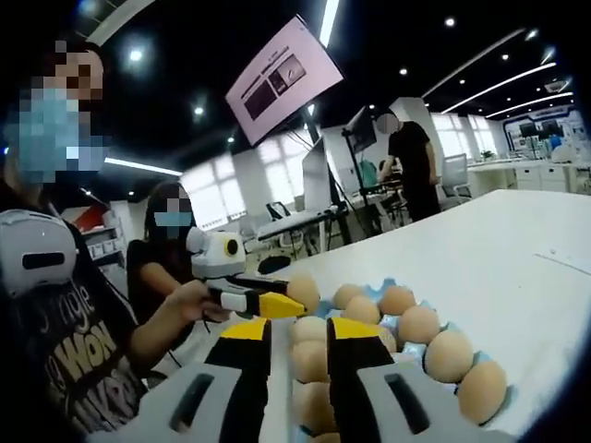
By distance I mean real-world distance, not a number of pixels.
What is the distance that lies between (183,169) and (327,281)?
5100 mm

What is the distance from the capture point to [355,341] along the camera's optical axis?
7.6 cm

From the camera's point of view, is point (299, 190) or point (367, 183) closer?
point (367, 183)

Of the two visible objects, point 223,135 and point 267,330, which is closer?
point 267,330

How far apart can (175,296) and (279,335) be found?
17.1 centimetres

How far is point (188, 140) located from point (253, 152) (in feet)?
5.15

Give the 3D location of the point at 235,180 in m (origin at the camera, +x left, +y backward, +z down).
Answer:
(1.463, -4.321, -1.118)

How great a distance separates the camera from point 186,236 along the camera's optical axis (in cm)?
24.9

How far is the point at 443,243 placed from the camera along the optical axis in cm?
35.5

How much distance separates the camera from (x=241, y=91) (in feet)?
2.44

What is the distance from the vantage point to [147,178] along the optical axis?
3560 millimetres

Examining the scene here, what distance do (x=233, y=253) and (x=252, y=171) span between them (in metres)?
4.38

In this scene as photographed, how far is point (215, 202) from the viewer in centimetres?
433.6

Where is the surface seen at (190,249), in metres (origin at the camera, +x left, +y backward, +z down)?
(0.155, -0.251, 0.031)

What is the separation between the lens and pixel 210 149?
12.745ft

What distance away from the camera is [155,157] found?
10.234 feet

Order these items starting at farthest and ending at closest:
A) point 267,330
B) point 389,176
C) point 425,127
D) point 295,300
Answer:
1. point 425,127
2. point 389,176
3. point 295,300
4. point 267,330
